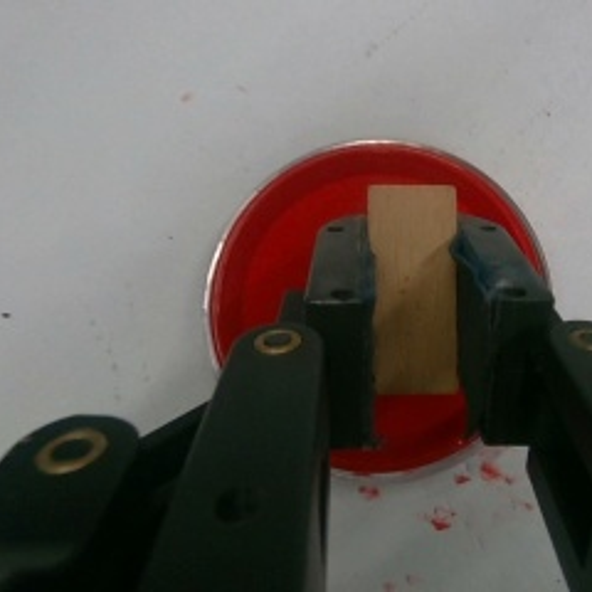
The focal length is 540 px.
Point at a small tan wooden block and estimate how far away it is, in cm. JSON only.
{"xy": [410, 208], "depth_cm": 10.3}
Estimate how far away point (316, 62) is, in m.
0.150
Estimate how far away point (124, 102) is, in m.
0.151
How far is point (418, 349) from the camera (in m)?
0.104
